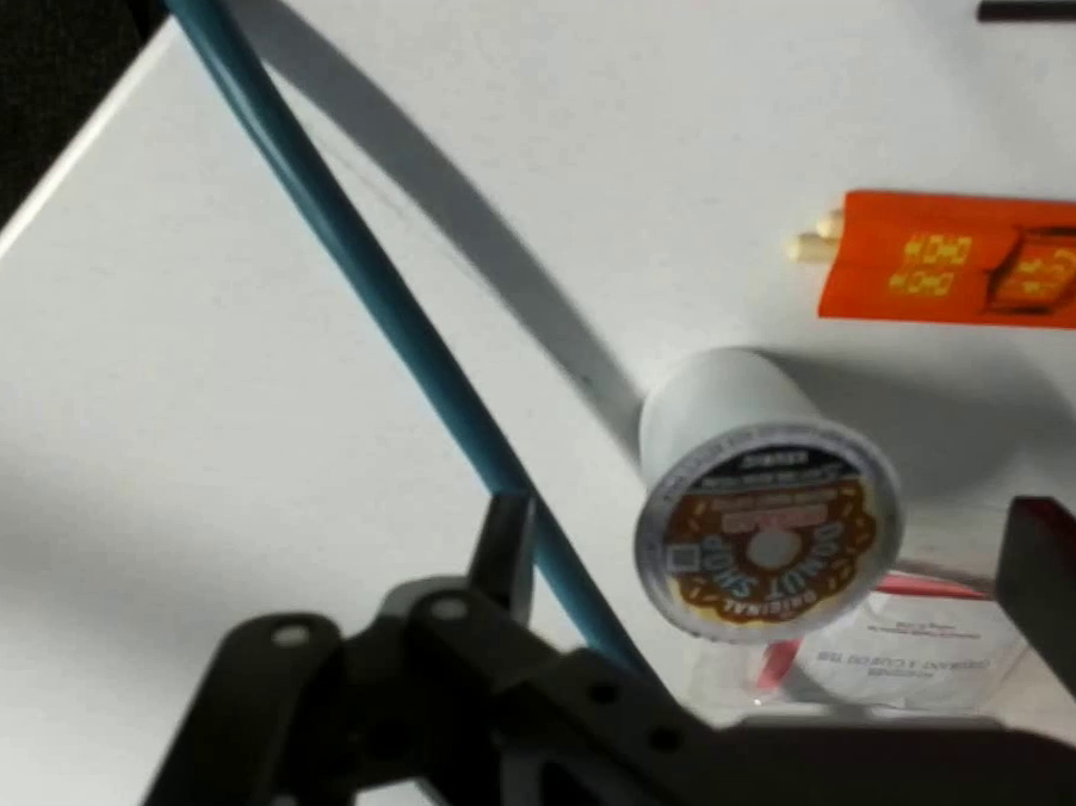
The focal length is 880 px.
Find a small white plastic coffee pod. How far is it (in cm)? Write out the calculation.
Position in the image: (767, 506)
Opposite edges: (648, 490), (900, 509)
Span in the image = sqrt((900 - 648)**2 + (509 - 490)**2) = 253 px
Actual span ~ 4.6 cm
Depth = focal length * actual span / span in the image = 880 * 4.6 / 253 = 16.0 cm
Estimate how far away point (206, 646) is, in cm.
21.9
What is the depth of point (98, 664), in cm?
21.9
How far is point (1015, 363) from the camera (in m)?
0.196
